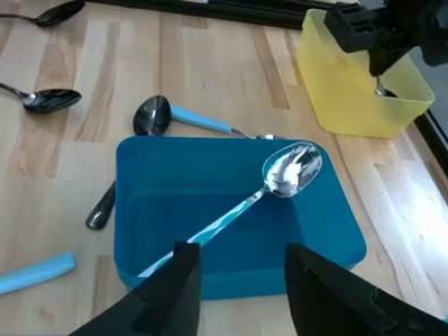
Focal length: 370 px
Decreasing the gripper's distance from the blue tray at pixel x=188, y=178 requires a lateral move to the left.
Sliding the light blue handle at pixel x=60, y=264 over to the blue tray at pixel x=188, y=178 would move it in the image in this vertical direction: up.
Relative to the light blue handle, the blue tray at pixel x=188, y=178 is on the right in the image.
